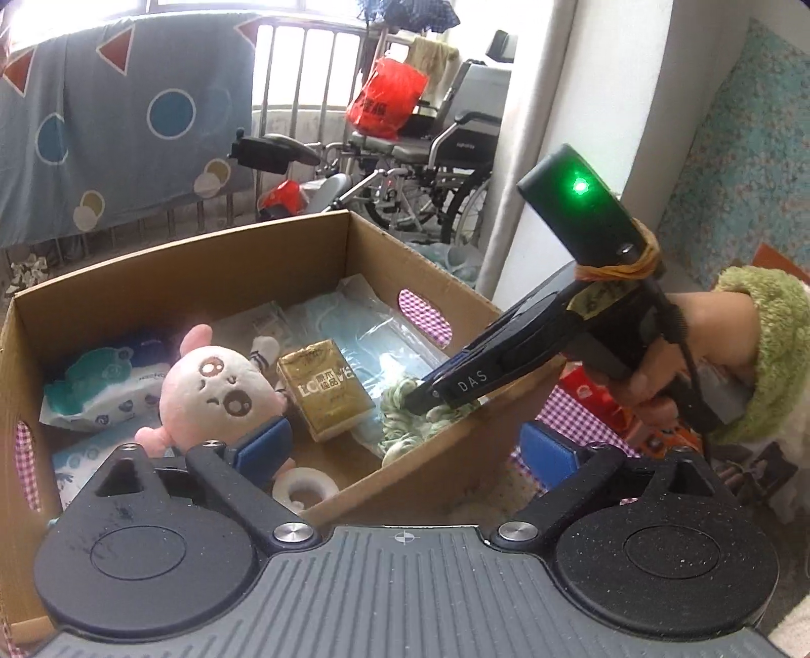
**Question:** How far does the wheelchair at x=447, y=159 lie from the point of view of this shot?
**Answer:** Around 43.8 inches.

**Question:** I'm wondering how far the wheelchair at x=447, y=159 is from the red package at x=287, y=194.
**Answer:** Around 23.6 inches.

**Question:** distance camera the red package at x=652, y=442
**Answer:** Around 28.4 inches.

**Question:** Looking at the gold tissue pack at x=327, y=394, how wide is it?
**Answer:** Around 2.0 inches.

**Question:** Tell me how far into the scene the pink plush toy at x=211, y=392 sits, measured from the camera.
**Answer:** Around 8.6 inches.

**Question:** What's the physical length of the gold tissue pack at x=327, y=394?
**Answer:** Around 2.9 inches.

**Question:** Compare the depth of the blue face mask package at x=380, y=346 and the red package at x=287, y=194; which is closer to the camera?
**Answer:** The blue face mask package.

